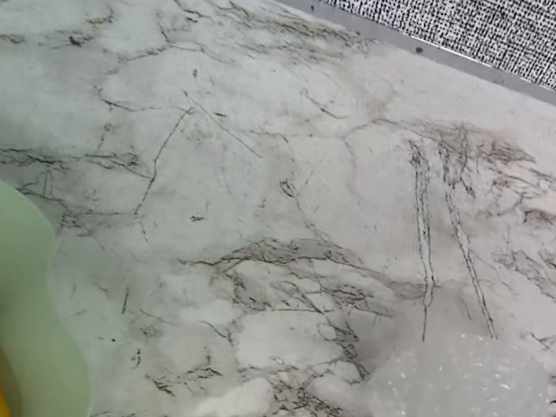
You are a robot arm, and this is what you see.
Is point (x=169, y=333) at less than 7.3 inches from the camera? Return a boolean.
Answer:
false
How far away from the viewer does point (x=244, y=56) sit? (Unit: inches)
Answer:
15.7 inches
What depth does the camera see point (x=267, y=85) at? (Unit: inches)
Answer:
15.4 inches
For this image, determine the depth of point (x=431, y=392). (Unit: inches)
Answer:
9.4 inches
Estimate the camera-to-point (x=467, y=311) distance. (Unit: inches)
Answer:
12.8 inches
